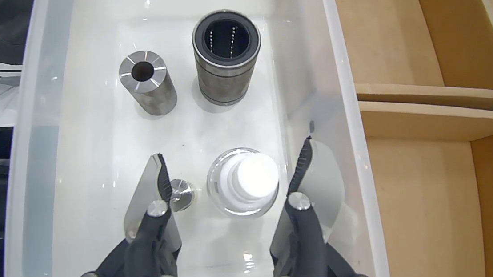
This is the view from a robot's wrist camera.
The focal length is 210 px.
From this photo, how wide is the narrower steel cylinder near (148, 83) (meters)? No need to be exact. 0.04
